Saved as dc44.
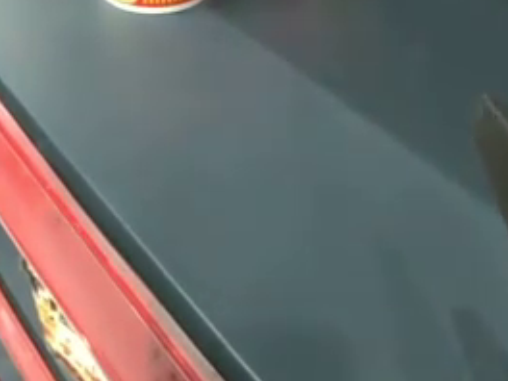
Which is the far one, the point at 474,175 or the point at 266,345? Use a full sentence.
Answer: Between the point at 474,175 and the point at 266,345, the object deeper in the scene is the point at 474,175.
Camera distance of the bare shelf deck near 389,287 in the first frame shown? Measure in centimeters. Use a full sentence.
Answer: The bare shelf deck near 389,287 in the first frame shown has a depth from the camera of 25.5 centimeters.
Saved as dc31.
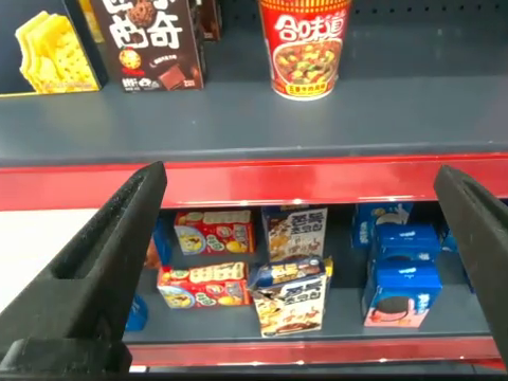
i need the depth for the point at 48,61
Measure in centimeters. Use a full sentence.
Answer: The distance between the lens and the point at 48,61 is 36.4 centimeters.
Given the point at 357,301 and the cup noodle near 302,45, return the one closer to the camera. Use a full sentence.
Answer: Between the point at 357,301 and the cup noodle near 302,45, the one that comes first in depth is the cup noodle near 302,45.
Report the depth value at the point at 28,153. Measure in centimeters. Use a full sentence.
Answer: The picture puts the point at 28,153 at a depth of 31.6 centimeters.
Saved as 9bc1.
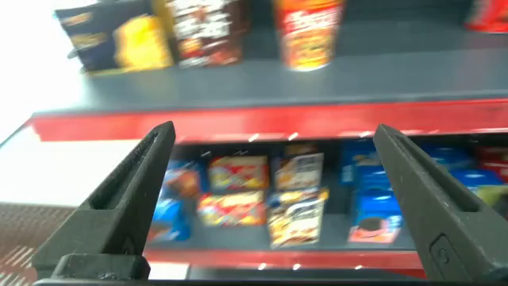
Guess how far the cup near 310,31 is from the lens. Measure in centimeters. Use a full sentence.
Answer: The camera sees the cup near 310,31 at a depth of 35.1 centimeters.
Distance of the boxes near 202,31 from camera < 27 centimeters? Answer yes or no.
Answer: no
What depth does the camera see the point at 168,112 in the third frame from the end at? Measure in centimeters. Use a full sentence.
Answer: The point at 168,112 in the third frame from the end has a depth from the camera of 30.5 centimeters.
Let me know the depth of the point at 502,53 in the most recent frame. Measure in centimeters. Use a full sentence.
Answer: The point at 502,53 in the most recent frame sits 40.5 centimeters from the camera.
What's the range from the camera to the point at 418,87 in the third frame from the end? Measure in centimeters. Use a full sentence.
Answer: The camera sees the point at 418,87 in the third frame from the end at a depth of 32.6 centimeters.
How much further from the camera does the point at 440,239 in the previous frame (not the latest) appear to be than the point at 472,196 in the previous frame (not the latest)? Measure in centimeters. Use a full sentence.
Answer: Subtracting the depth of the point at 472,196 in the previous frame (not the latest) from that of the point at 440,239 in the previous frame (not the latest) gives 57.6 centimeters.
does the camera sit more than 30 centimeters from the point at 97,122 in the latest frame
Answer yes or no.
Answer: yes
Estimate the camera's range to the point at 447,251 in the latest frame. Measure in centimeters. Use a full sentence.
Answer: The point at 447,251 in the latest frame is at a depth of 7.9 centimeters.
